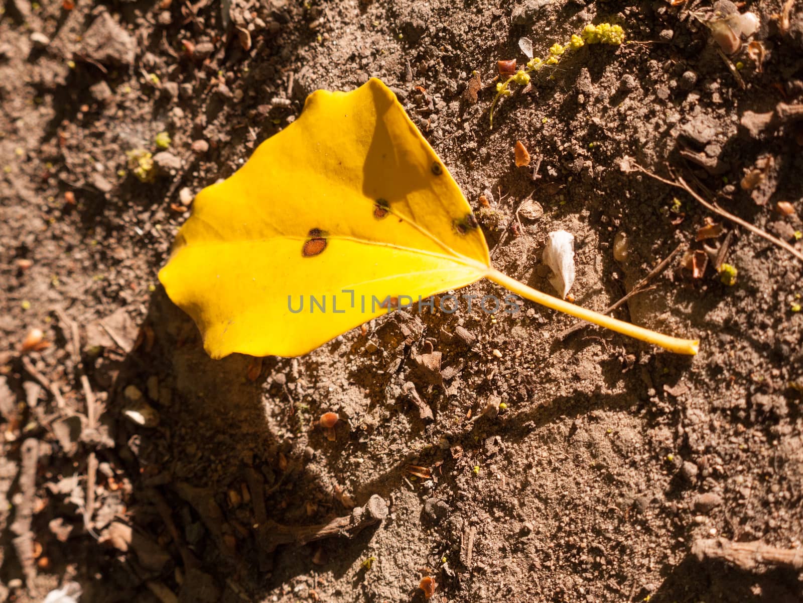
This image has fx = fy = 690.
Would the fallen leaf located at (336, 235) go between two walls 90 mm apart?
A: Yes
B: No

A

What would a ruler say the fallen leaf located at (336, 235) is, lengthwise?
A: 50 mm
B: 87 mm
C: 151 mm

B

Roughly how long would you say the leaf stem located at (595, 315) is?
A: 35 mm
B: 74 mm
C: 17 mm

A

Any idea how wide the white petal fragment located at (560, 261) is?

5 mm

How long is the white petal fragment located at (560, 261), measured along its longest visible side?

11 mm

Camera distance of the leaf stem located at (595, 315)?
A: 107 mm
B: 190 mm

A

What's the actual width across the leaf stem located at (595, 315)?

2 mm

